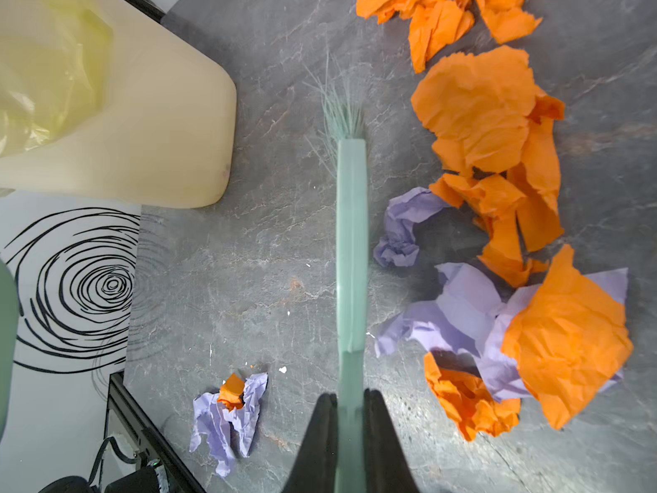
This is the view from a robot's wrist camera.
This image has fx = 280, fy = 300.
Is point column 291, row 438 at less than 120 millimetres from the camera? (yes/no) Answer: no
Tell me the distance between the camera and point column 168, row 342. Spell it out. Answer: four hundred seventy-seven millimetres
the depth at point column 307, row 102? Spell it out. Answer: two hundred ninety-three millimetres
Please give distance of point column 307, row 102 from point column 168, row 342. Spell it out. Answer: four hundred fourteen millimetres
